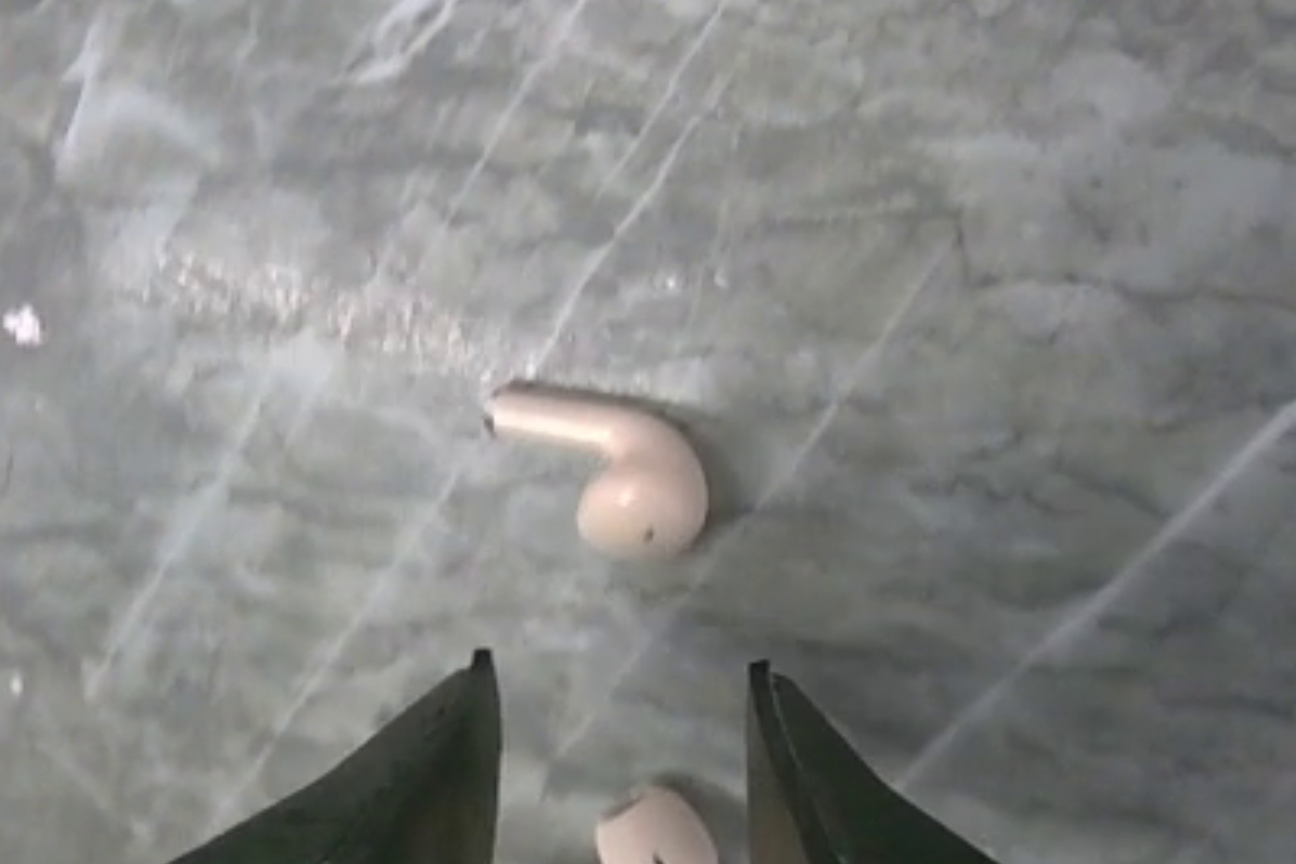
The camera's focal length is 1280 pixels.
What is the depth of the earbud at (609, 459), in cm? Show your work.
Physical size ~ 2.6 cm
Opposite edges: (552, 392), (685, 548)
Size in pixels = sqrt((685 - 552)**2 + (548 - 392)**2) = 205 px
Distance from the camera = focal length * physical size / size in pixels = 1280 * 2.6 / 205 = 16.2 cm
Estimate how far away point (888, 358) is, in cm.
15.4
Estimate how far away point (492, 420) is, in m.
0.17
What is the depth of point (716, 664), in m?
0.17
